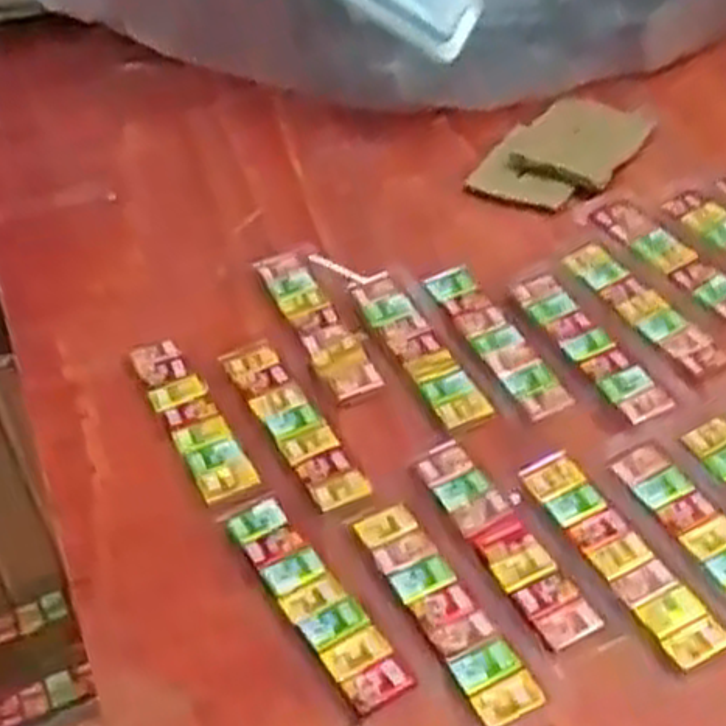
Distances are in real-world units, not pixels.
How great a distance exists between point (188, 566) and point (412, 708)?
0.125 m

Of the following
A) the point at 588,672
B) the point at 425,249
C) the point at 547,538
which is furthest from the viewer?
the point at 425,249

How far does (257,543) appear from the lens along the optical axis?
517mm

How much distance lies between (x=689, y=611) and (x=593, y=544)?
2.01 inches

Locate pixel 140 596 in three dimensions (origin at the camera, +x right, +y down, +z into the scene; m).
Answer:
(-0.093, 0.099, 0.515)

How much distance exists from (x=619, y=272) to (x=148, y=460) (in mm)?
265

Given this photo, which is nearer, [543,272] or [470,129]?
[543,272]

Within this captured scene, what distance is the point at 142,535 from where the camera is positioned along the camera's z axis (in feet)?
1.774

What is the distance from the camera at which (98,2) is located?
859 millimetres

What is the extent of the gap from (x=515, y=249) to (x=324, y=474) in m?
0.219

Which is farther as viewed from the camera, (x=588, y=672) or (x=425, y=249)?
(x=425, y=249)

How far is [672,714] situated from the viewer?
44.0 centimetres

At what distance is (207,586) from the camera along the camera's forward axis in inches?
20.22

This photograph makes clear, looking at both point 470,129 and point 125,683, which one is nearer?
point 125,683

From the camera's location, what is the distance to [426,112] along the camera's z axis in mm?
770

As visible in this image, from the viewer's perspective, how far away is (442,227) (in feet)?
2.405

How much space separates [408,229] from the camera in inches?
29.60

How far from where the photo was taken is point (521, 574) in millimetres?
492

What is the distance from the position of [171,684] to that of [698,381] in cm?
28.0

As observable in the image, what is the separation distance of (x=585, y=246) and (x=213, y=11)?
32.6 cm

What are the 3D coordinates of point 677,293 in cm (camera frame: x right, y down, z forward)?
(16.7, -3.7, 62.2)

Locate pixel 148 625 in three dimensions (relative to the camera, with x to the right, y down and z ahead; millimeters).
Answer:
(-88, 109, 501)

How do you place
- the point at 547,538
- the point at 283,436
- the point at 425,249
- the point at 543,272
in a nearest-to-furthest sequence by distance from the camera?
the point at 547,538 < the point at 283,436 < the point at 543,272 < the point at 425,249
